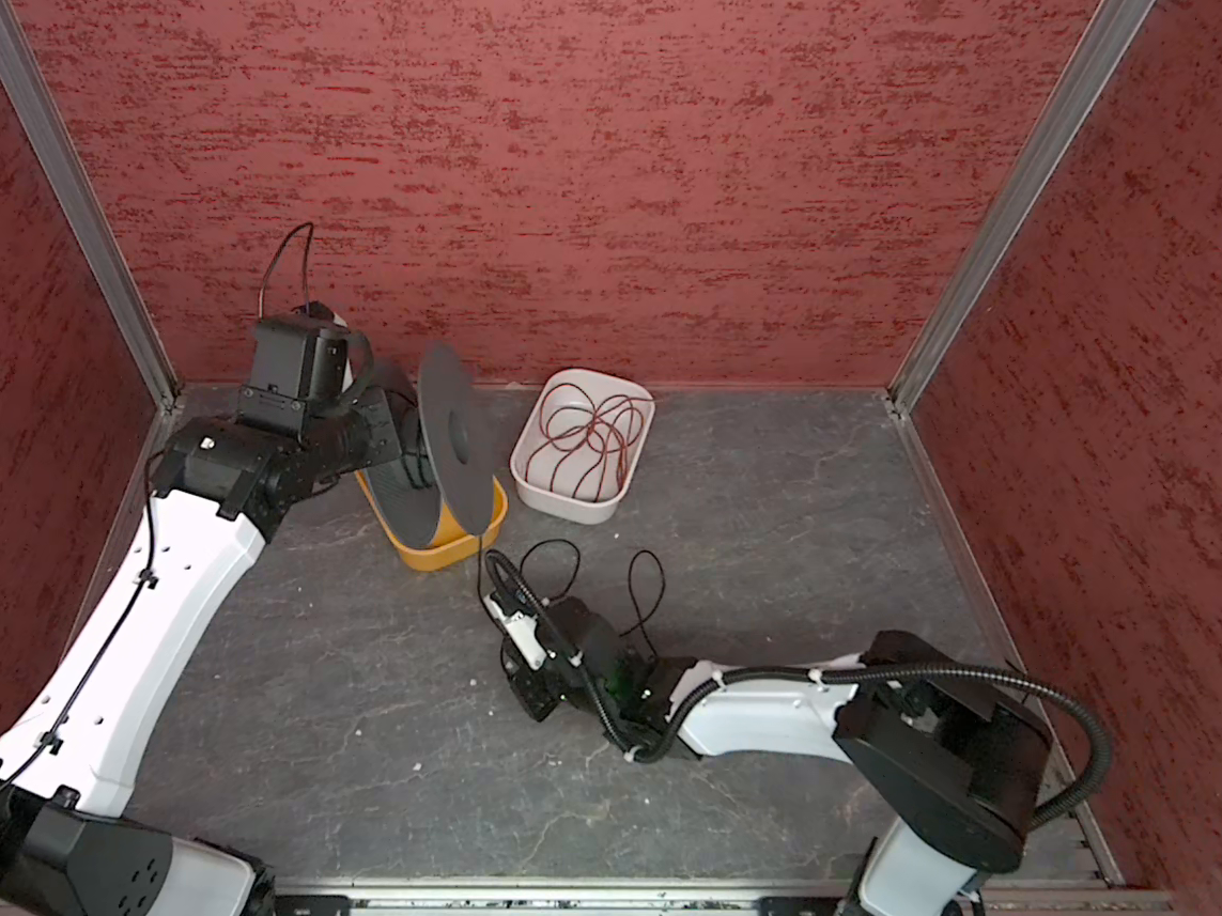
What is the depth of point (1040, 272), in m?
0.967
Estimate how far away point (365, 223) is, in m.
1.037
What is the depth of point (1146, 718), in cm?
80.4
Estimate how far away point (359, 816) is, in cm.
83.7
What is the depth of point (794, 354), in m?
1.209
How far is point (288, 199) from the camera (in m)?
1.013
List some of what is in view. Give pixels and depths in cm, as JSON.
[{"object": "white plastic tray", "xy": [583, 432], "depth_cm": 117.9}, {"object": "red thin cable", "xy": [589, 435], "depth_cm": 117.5}]
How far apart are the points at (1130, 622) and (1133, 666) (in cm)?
4.6
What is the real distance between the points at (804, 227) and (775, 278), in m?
0.086
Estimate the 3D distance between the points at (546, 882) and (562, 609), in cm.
30.6
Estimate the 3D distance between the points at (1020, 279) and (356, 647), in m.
0.977
